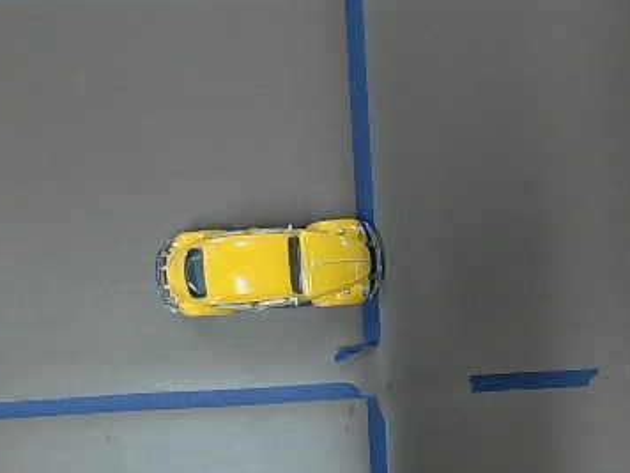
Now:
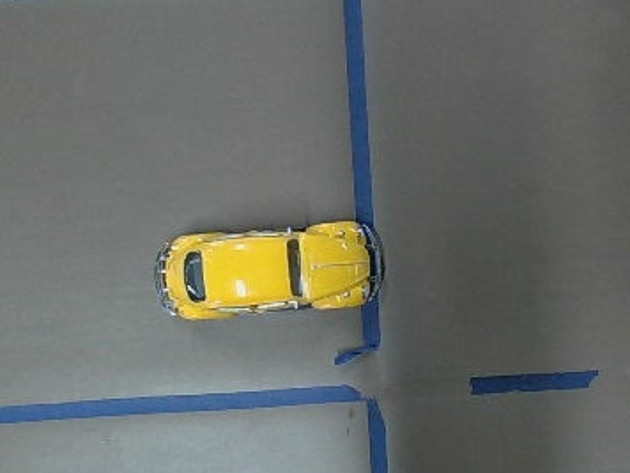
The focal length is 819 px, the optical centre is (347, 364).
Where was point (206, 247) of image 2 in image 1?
[207, 244]
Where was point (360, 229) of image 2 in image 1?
[360, 226]
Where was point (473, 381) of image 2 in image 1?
[473, 379]
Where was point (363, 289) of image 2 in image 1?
[364, 287]
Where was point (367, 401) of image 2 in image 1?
[367, 398]
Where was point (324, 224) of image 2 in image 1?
[325, 221]
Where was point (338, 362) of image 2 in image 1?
[338, 359]
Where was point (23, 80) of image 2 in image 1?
[26, 77]
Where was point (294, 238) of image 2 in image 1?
[295, 235]
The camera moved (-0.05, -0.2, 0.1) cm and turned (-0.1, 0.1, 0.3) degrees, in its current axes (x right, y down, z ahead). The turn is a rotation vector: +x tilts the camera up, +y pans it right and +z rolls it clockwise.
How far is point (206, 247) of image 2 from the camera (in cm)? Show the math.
Match in image 1: (207, 244)
Lens distortion: small
With the camera's turn undone = (207, 244) rotated by (0.1, -0.1, -0.3) degrees = (205, 243)
Shift in y = 243 - 247 = -4 px, too small to triangulate
Depth ≈ 44.3 cm
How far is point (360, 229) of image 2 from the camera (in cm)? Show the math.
Match in image 1: (360, 226)
Lens distortion: small
With the camera's turn undone = (360, 226) rotated by (0.1, -0.1, -0.3) degrees = (358, 224)
Shift in y = 224 - 229 = -5 px, too small to triangulate
Depth ≈ 46.3 cm
